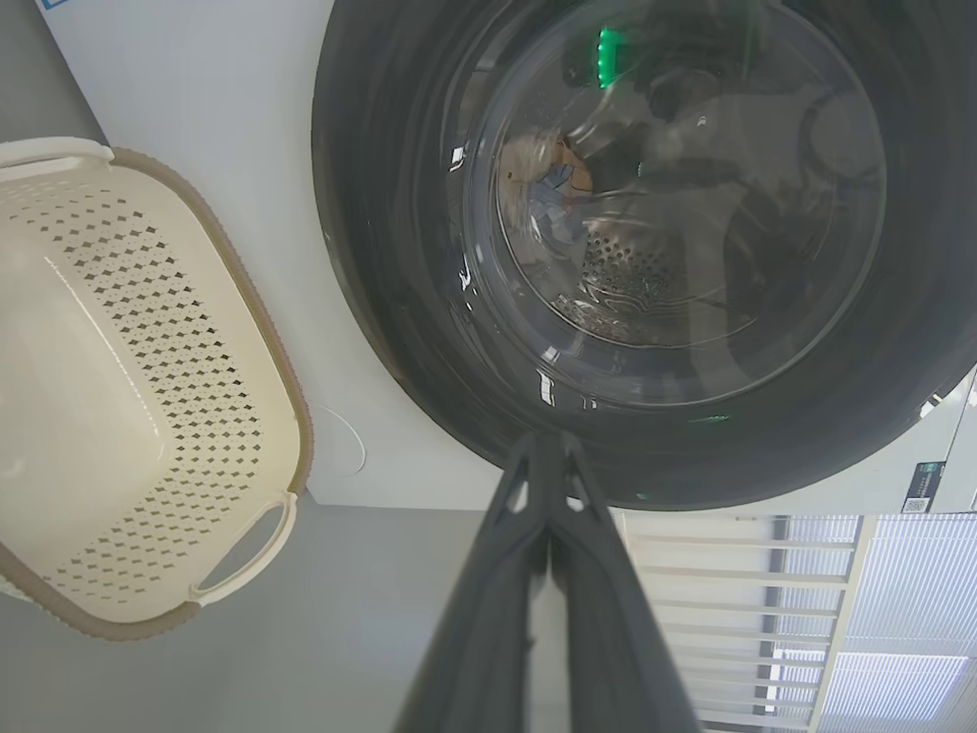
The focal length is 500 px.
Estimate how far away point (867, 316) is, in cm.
35.0
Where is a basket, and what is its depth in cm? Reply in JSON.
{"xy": [111, 441], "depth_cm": 40.3}
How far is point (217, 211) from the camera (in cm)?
40.7
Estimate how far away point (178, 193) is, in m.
0.337
